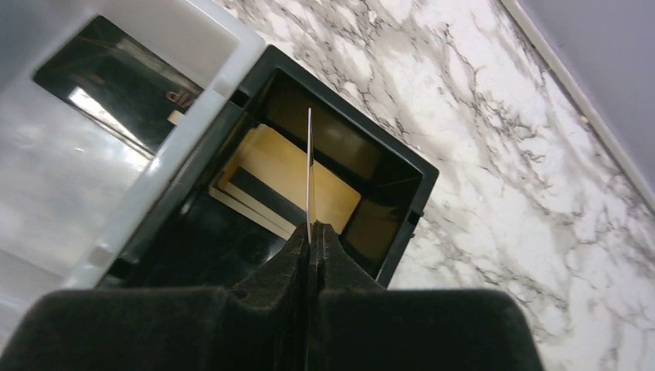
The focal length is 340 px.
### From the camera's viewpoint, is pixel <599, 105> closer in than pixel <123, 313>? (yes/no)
No

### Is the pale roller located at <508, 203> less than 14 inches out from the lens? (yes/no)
This photo doesn't show any pale roller.

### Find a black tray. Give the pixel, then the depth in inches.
<402, 166>, 7.9 inches

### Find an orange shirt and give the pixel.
This photo doesn't show any orange shirt.

